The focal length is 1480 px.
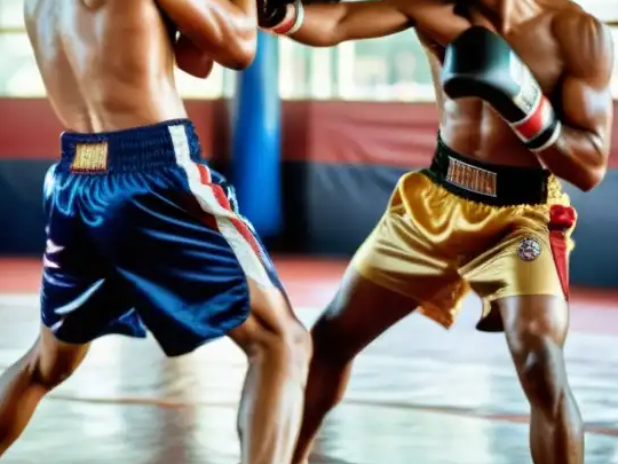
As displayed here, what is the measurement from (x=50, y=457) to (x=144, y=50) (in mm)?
1417

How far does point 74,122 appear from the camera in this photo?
2870mm

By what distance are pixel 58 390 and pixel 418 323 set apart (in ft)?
6.43

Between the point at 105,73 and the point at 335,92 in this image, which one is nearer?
the point at 105,73

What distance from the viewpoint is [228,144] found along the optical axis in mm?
8615

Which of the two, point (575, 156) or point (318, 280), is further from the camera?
point (318, 280)

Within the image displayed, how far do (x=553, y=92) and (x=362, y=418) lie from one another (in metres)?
1.55

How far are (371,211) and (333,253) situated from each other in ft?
1.20

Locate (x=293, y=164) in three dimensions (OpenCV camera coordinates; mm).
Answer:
(-89, -391, 8570)

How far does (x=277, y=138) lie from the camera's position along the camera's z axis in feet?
27.6

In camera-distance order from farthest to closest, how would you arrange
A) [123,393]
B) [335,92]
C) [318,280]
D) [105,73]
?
[335,92] > [318,280] > [123,393] > [105,73]

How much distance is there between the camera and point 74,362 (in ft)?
9.61

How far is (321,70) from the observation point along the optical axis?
10.4 meters

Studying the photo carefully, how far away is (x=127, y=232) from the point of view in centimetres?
274

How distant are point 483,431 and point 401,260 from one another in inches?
42.6

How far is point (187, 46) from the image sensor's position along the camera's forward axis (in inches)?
117

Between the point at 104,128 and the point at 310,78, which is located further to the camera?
the point at 310,78

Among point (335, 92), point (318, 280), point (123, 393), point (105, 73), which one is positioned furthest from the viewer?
point (335, 92)

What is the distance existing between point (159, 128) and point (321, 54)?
7.80 meters

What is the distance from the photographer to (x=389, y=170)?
8.19m

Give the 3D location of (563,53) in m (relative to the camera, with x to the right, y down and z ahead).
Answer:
(0.51, -0.36, 2.99)

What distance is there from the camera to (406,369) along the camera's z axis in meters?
5.06

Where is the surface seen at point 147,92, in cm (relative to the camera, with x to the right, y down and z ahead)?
(-30, -26, 277)
